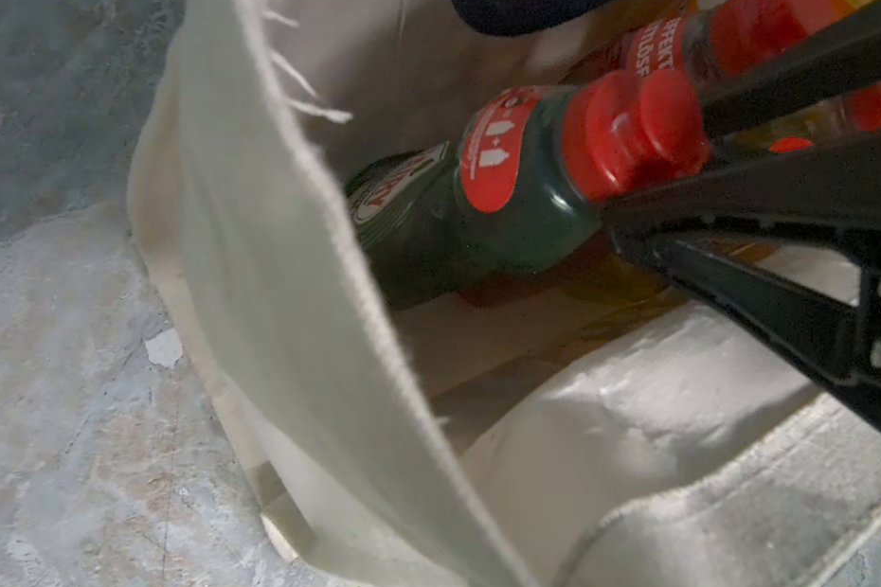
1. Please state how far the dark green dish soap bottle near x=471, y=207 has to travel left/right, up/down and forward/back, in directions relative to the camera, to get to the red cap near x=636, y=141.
1.7 inches to the right, 0.4 inches up, 1.4 inches back.
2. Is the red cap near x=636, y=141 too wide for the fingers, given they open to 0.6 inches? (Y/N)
Y.
